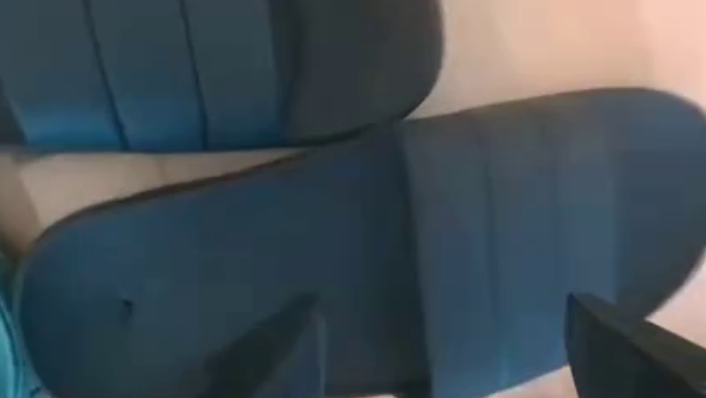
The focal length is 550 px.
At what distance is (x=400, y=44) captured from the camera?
19.3 centimetres

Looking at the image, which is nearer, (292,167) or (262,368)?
(262,368)

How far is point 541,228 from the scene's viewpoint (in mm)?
176

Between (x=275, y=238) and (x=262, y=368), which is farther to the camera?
(x=275, y=238)

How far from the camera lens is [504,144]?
172 millimetres

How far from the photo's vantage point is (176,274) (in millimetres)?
183

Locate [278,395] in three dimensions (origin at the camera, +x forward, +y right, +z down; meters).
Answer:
(0.076, -0.010, 0.028)

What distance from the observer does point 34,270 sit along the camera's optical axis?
183mm

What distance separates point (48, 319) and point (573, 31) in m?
0.212

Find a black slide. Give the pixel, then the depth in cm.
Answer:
(405, 255), 17.9 cm

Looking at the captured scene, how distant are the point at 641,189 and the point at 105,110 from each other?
0.170 meters

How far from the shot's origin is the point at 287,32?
0.176m

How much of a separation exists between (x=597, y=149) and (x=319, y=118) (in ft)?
0.301

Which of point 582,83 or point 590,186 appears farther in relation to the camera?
point 582,83

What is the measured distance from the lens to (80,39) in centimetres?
15.5

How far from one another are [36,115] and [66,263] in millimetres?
50

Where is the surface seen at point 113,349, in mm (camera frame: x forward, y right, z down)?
(186, -81, 51)

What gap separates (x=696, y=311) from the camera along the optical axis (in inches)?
8.50
